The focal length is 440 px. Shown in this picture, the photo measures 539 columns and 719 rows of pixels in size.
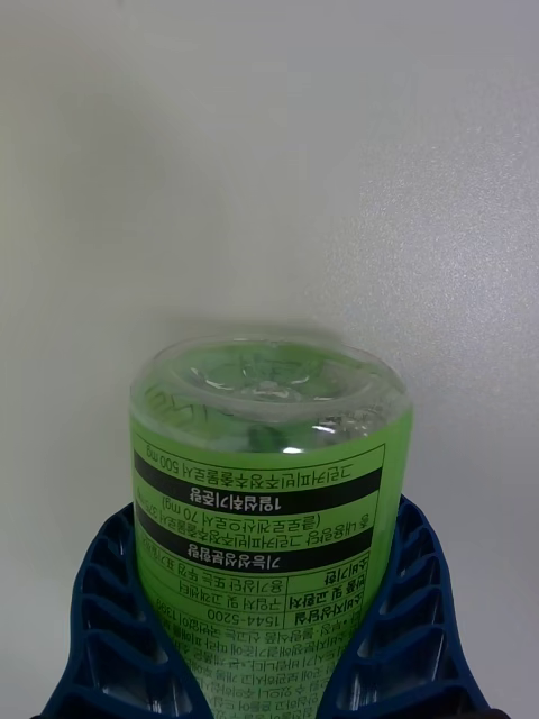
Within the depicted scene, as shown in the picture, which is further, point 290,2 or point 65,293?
point 65,293

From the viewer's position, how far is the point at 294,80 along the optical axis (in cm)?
12.0

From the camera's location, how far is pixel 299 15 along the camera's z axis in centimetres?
11.6

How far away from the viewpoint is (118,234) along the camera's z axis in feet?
0.44

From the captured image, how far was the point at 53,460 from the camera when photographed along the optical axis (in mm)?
156

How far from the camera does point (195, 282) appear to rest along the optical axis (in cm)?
13.6

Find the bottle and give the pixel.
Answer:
(267, 451)

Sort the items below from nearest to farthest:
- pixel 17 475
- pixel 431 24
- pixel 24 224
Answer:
pixel 431 24 → pixel 24 224 → pixel 17 475

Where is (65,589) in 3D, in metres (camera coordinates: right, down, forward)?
(-0.079, 0.088, 0.170)

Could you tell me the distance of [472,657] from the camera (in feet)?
0.51

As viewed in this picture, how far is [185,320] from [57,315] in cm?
4.3

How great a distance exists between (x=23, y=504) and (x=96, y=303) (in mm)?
83

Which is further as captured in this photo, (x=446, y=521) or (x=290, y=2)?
(x=446, y=521)

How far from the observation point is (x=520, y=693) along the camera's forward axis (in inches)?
6.17

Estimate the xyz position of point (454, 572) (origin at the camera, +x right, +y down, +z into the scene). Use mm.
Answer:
(63, 71, 148)

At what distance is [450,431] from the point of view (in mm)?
137

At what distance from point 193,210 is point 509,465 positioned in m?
0.12

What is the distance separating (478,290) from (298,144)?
66 millimetres
